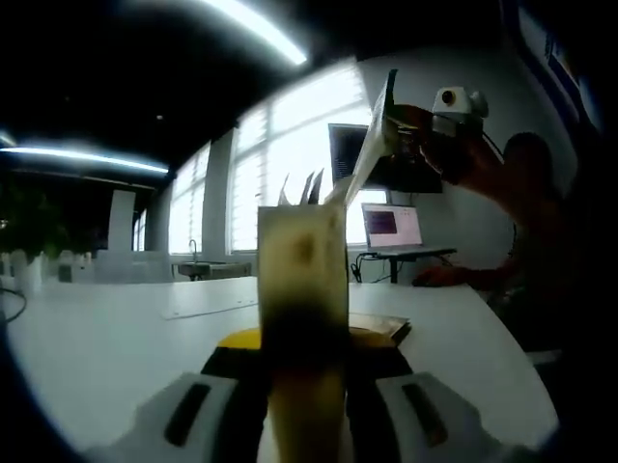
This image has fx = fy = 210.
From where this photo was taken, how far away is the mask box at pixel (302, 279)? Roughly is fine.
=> 3 inches
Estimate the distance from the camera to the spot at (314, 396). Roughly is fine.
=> 3 inches
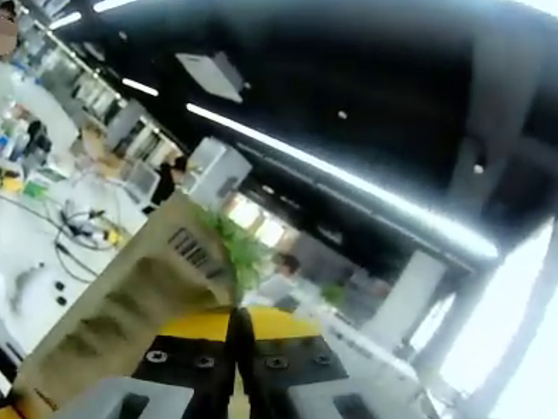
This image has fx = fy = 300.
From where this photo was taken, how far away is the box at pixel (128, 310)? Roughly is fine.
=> 5 inches
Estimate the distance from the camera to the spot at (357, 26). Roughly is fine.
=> 83 inches
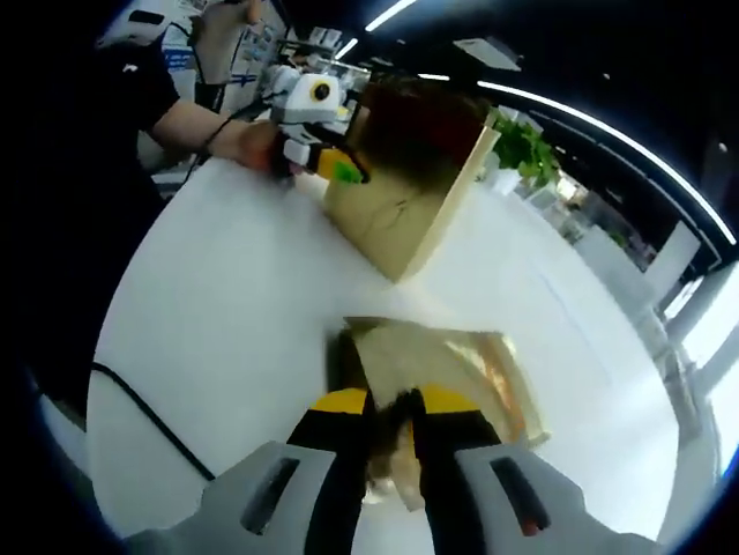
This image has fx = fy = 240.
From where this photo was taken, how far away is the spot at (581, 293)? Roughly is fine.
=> 19 inches
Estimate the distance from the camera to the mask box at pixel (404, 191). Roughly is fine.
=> 7 inches
